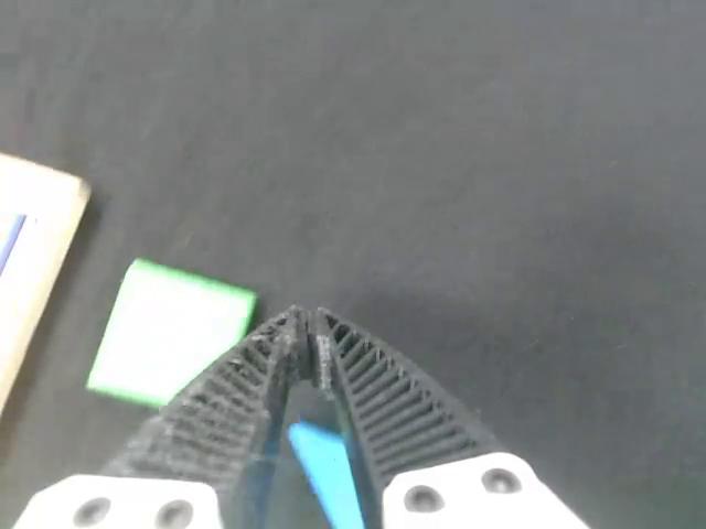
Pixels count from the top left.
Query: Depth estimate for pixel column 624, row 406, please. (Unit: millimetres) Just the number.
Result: 163
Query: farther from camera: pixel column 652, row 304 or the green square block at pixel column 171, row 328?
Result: pixel column 652, row 304
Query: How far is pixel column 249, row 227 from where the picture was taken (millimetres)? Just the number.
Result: 155
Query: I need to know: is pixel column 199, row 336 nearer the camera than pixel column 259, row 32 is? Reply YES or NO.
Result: YES
